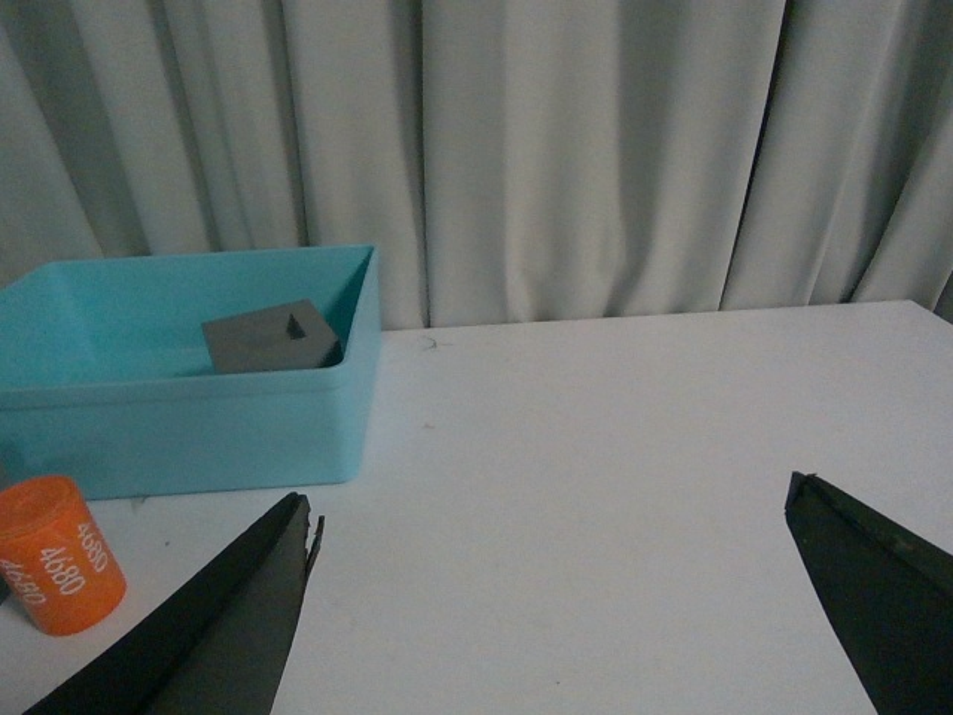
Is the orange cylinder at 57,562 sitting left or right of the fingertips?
left
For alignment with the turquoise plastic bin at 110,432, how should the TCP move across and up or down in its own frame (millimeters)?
251 mm to the left, 164 mm down
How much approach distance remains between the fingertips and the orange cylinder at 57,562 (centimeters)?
13.7 cm
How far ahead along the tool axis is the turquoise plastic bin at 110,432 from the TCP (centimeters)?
23.7 cm
